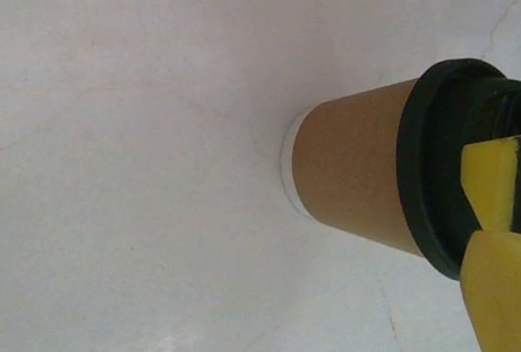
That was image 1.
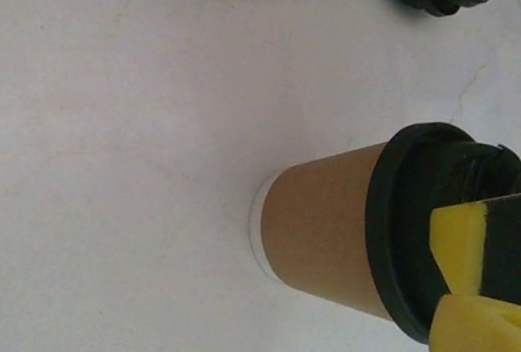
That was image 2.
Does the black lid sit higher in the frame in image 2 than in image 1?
no
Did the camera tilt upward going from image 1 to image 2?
yes
